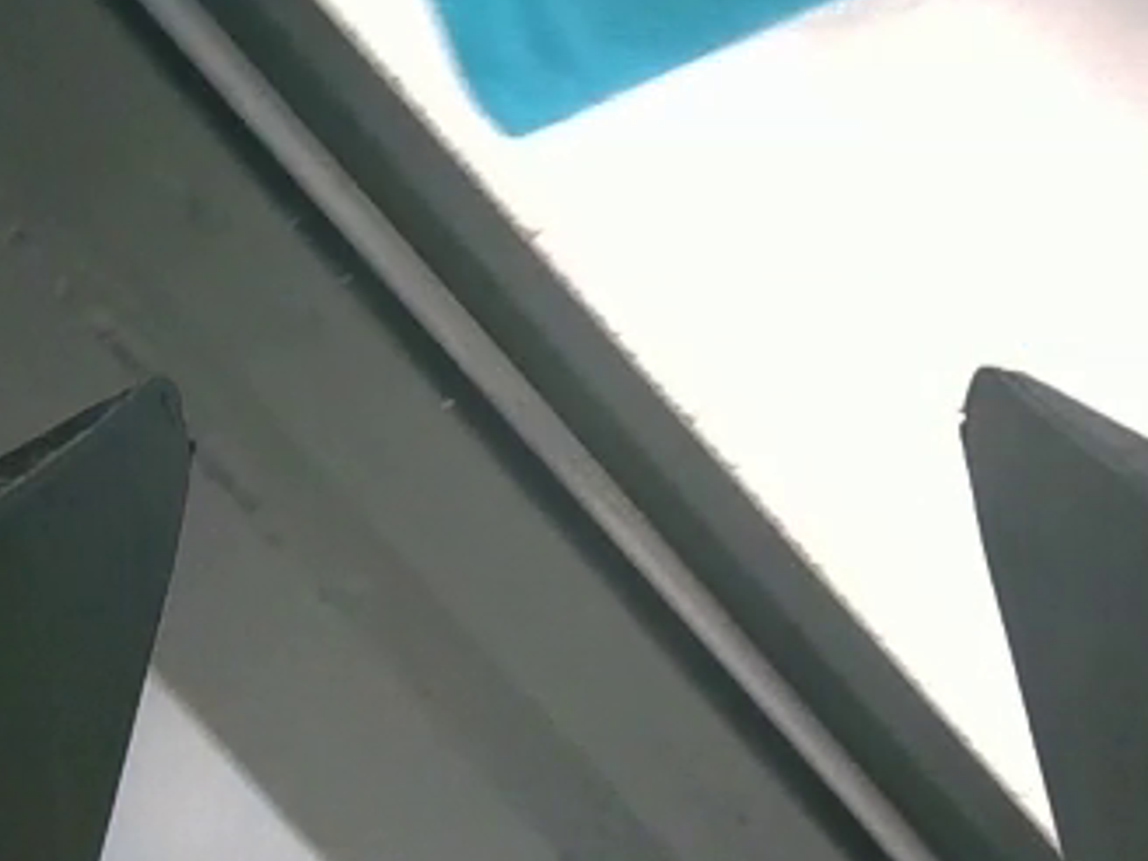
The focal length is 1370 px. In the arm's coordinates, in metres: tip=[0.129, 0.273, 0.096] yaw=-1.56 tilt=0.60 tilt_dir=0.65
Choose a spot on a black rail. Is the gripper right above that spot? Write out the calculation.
Black rail: pixel (162, 302)
Where the gripper would land: (781, 160)
Error right in the picture ≈ -0.129 m
Error up in the picture ≈ -0.047 m
Picture right, in the arm's axes = (cos(yaw), sin(yaw)) = (cos(-1.56), sin(-1.56)) = (0.011, -1.000)
Picture up, in the arm's axes = (-sin(yaw), cos(yaw)) = (1.000, 0.011)
Move = error right · picture right + error up · picture up = -0.129 · (0.011, -1.000) + (-0.047) · (1.000, 0.011) = (-0.048, 0.128) m
Target = tip + move = (0.129, 0.273) + (-0.048, 0.128) = (0.081, 0.401) m
Length of the move = √((-0.048)² + 0.128²) = 0.137 m
Lined up (within 0.02 m)? 0.137 ≥ 0.02, so no
